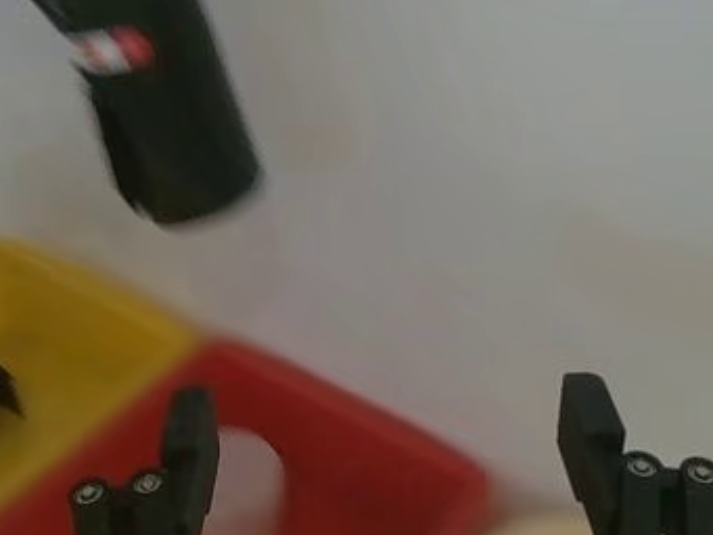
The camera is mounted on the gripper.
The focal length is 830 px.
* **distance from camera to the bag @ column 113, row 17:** 0.240 m
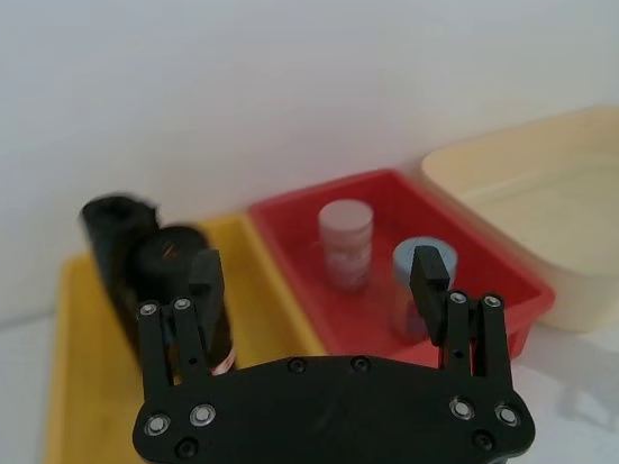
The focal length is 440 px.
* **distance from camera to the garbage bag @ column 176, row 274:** 0.248 m
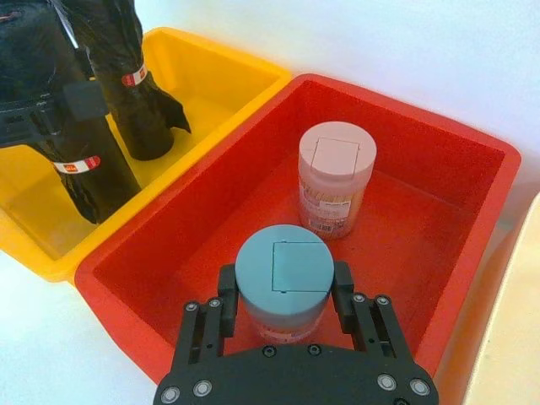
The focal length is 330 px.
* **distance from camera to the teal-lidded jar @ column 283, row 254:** 0.153 m
